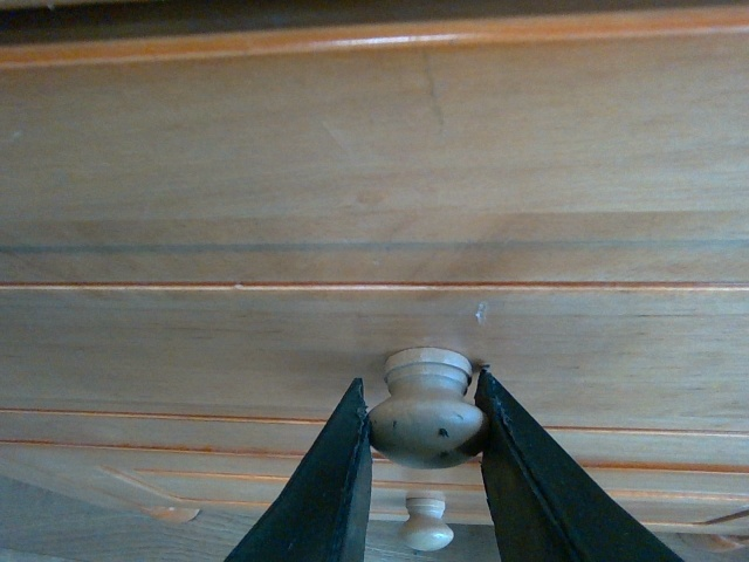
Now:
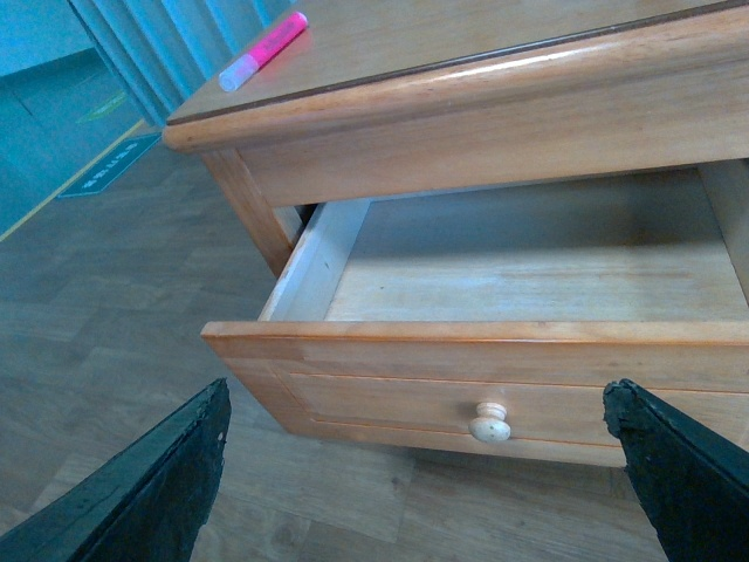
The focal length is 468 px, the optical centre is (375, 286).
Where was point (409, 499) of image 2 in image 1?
out of view
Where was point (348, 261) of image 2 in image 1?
out of view
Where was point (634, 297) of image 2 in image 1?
out of view
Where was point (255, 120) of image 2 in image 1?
out of view
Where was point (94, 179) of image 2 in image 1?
out of view
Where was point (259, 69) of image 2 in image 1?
out of view
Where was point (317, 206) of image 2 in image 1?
out of view
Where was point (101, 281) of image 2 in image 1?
out of view
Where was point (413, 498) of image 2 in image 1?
out of view
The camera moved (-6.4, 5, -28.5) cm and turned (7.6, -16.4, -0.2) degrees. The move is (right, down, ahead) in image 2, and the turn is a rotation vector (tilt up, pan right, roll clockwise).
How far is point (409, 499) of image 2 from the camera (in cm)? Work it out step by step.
Same point in image 1: out of view, so can't triangulate
Depth by eye ≈ 59.5 cm
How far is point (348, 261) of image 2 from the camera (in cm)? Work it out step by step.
Same point in image 1: out of view, so can't triangulate
Depth by eye ≈ 48.0 cm
